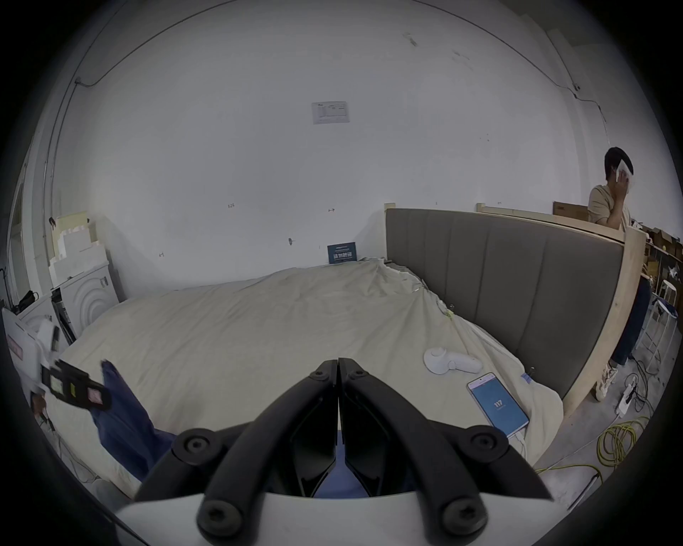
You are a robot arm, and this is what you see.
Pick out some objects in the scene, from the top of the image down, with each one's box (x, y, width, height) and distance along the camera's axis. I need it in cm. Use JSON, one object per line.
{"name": "white paper notice", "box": [312, 102, 37, 22], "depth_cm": 96.6}
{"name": "dark blue sign", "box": [327, 242, 30, 22], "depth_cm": 125.0}
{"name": "white handheld device", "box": [424, 347, 58, 28], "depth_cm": 36.7}

